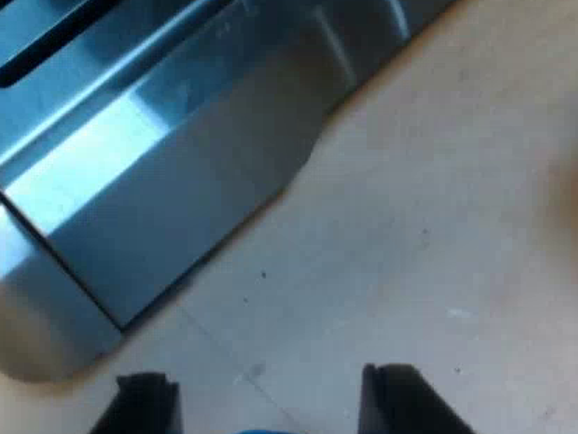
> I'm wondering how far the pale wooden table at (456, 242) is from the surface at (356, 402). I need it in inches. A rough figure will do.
2 inches
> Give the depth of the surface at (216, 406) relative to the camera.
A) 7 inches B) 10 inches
A) 7 inches
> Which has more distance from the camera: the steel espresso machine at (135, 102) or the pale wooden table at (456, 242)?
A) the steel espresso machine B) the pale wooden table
B) the pale wooden table
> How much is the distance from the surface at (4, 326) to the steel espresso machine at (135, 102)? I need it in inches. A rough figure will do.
2 inches
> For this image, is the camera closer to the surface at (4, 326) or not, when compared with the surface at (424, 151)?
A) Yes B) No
A) Yes
